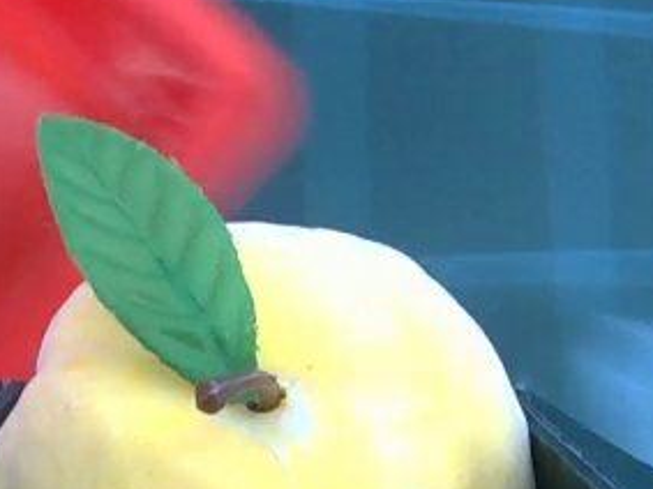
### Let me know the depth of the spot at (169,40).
0.269 meters

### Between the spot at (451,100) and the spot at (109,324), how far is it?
0.285 meters

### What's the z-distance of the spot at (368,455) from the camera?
0.103 meters

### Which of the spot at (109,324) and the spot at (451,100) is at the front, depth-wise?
the spot at (109,324)

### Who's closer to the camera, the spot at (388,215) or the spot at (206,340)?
the spot at (206,340)

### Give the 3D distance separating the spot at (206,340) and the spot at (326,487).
0.021 meters

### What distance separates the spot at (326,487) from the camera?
0.100 meters

